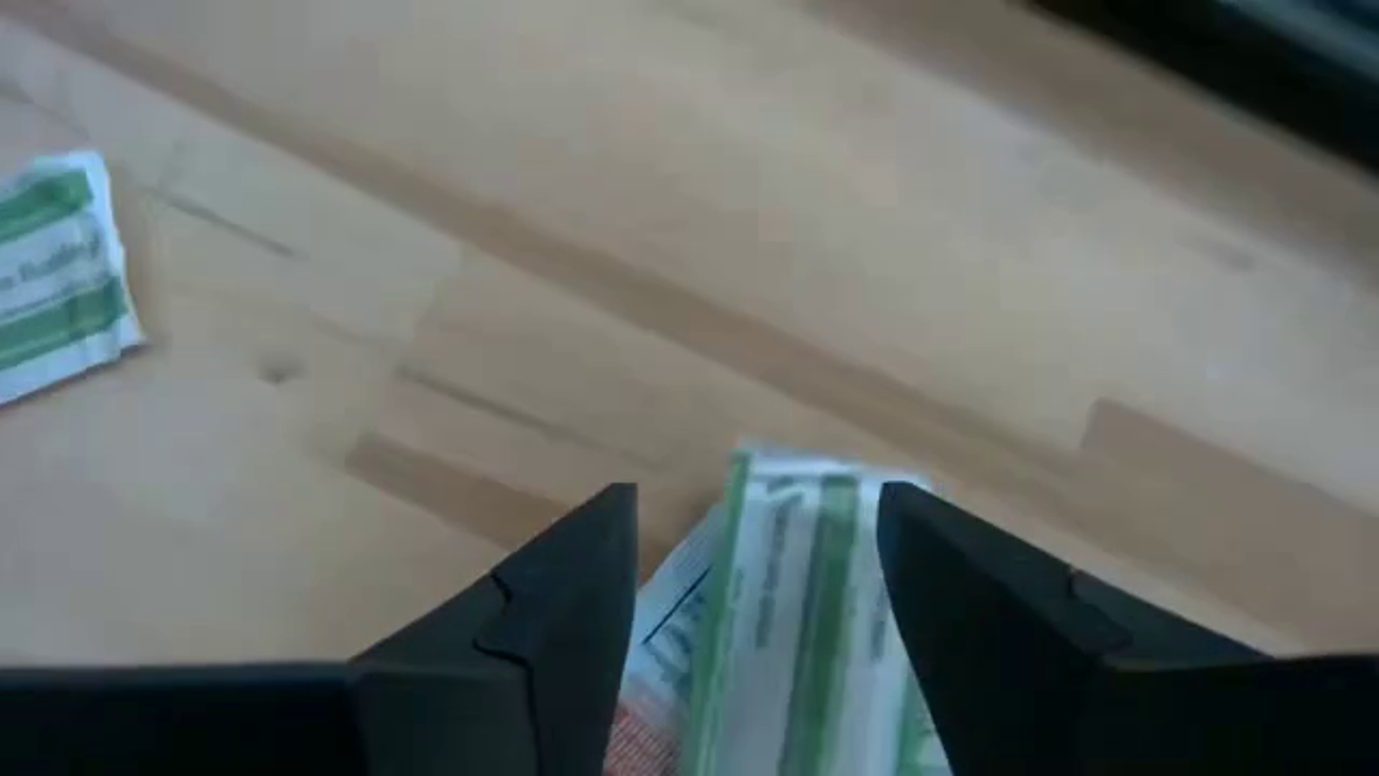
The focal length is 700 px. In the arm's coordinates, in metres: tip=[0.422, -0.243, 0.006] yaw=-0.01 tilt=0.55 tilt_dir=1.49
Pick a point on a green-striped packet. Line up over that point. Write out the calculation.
Green-striped packet: at (796, 615)
Going straight down, the gripper lands at: (759, 509)
Gap right in the picture ≈ 0.006 m
Gap up in the picture ≈ -0.018 m
Picture right, in the arm's axes = (cos(yaw), sin(yaw)) = (cos(-0.01), sin(-0.01)) = (1.000, -0.010)
Picture up, in the arm's axes = (-sin(yaw), cos(yaw)) = (0.010, 1.000)
Move = gap right × picture right + gap up × picture up = 0.006 × (1.000, -0.010) + (-0.018) × (0.010, 1.000) = (0.006, -0.018) m
New position = tip + move = (0.422, -0.243) + (0.006, -0.018) = (0.428, -0.261) m
Length of the move = √(0.006² + (-0.018)²) = 0.019 m
Lined up already (within 0.02 m)? 0.019 < 0.02, so yes
